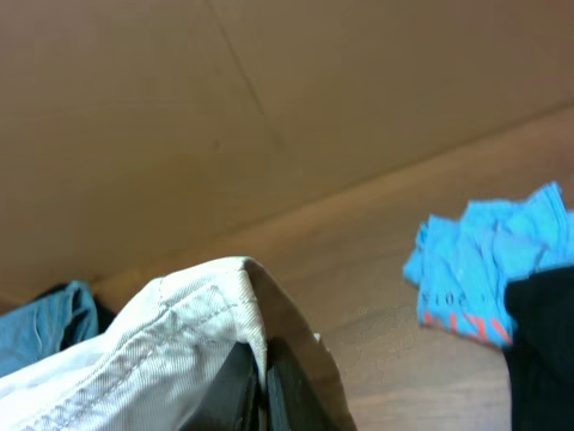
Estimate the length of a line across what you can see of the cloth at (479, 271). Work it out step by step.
True size: about 26.4 cm
Edges: (427, 325), (559, 189)
Apparent size = sqrt((559 - 427)^2 + (325 - 189)^2) = 190 px
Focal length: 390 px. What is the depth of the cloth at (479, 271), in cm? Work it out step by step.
Depth = focal length * true size / apparent size = 390 * 26.4 / 190 = 54.2 cm
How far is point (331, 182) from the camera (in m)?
0.749
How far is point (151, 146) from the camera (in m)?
0.665
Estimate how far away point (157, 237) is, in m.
0.842
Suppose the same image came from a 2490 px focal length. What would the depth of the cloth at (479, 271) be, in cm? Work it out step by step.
Depth = focal length * true size / apparent size = 2490 * 26.4 / 190 = 346.0 cm
